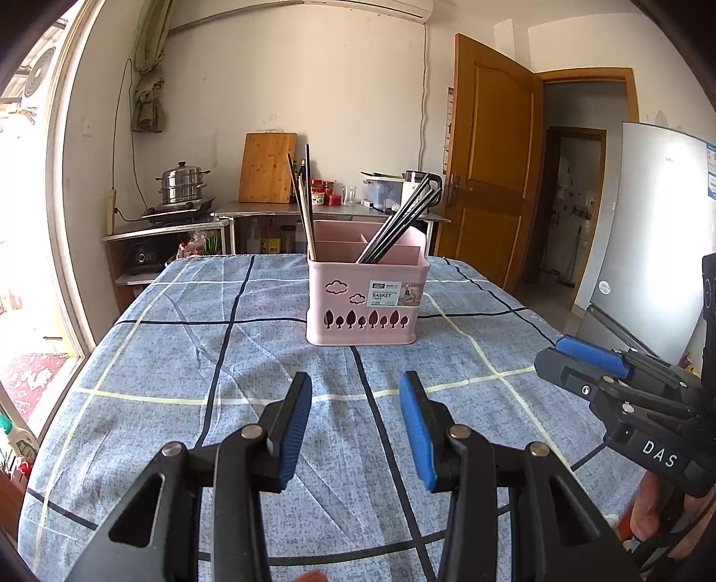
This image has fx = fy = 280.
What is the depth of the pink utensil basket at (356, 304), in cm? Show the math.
Actual span ~ 13.7 cm
Edges: (309, 282), (424, 286)
Apparent span = sqrt((424 - 309)**2 + (286 - 282)**2) = 115 px
Depth = focal length * actual span / apparent span = 280 * 13.7 / 115 = 33.4 cm
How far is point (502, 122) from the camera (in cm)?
121.6
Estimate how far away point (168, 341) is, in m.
0.303
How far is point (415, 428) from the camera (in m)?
0.084
